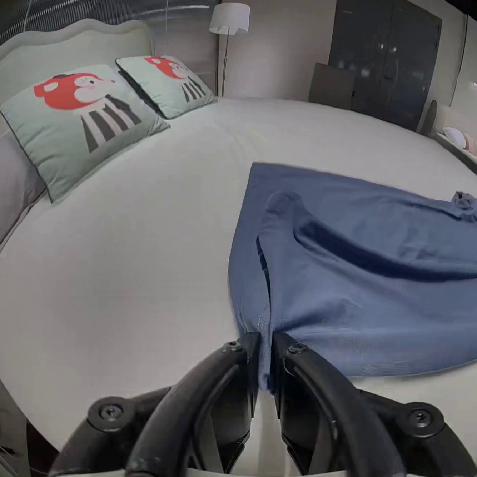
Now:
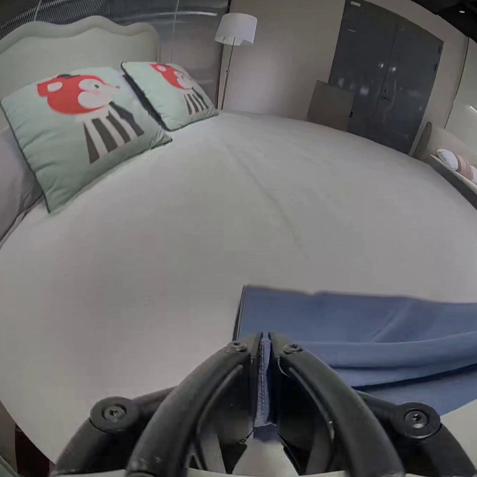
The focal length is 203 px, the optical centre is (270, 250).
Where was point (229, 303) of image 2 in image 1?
[218, 266]
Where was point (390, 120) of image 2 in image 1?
[394, 100]
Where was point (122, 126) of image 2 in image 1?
[119, 116]
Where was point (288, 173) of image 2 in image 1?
[285, 147]
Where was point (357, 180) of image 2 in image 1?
[358, 152]
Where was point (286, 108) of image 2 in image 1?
[287, 91]
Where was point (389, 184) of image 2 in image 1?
[392, 156]
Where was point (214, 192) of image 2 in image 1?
[210, 167]
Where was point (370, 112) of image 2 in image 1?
[373, 92]
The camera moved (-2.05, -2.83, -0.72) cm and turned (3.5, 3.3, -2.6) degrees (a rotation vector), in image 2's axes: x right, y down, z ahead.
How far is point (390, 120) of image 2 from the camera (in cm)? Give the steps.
Same point in image 1: (394, 100)
Lens distortion: too large to triangulate
Depth ≈ 210.7 cm
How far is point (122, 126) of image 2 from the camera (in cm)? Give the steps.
Same point in image 1: (119, 116)
Lens distortion: too large to triangulate
Depth ≈ 34.2 cm
